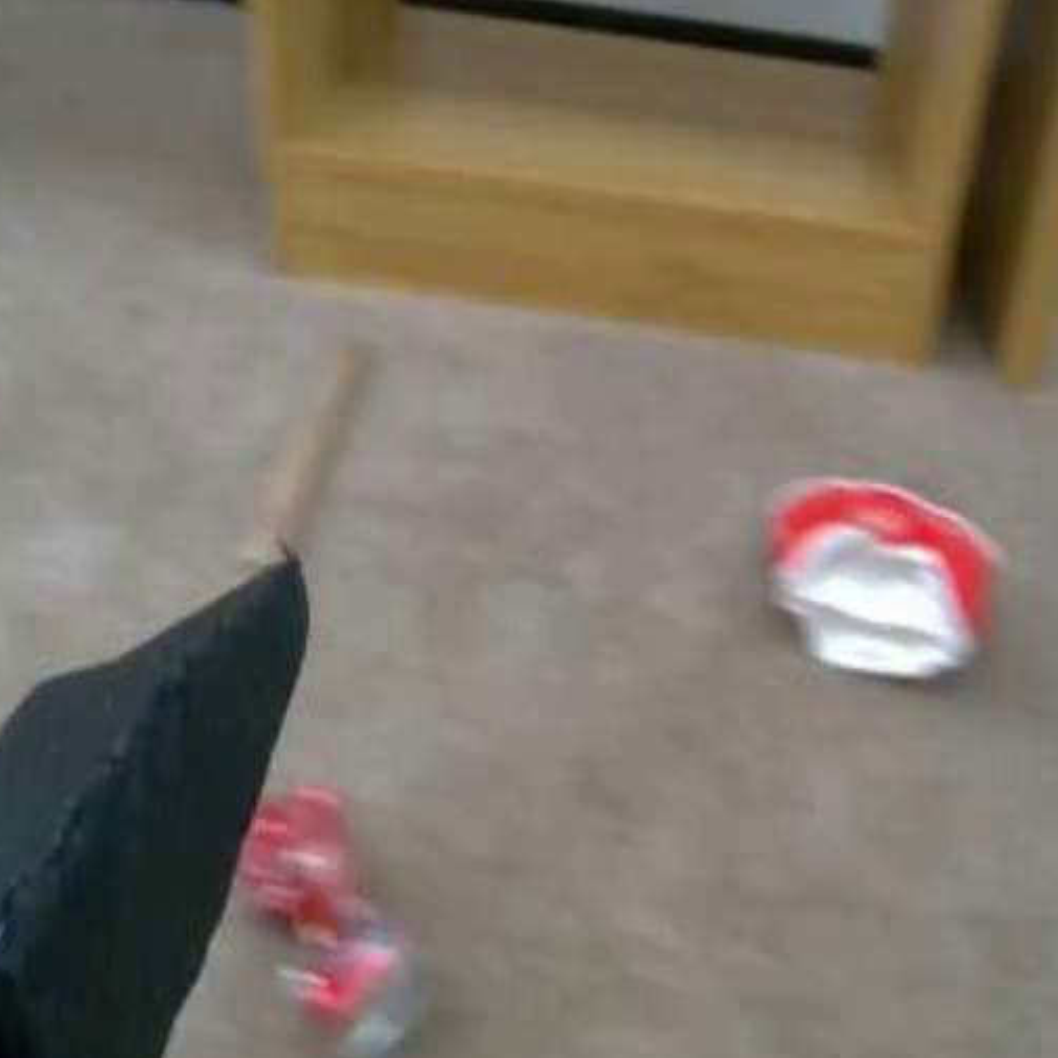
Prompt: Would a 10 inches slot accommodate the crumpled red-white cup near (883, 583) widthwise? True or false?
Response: True

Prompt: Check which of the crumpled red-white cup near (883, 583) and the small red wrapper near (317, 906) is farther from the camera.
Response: Looks like the crumpled red-white cup.

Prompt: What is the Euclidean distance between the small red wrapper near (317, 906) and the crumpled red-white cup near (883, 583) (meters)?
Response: Best guess: 0.360 meters.

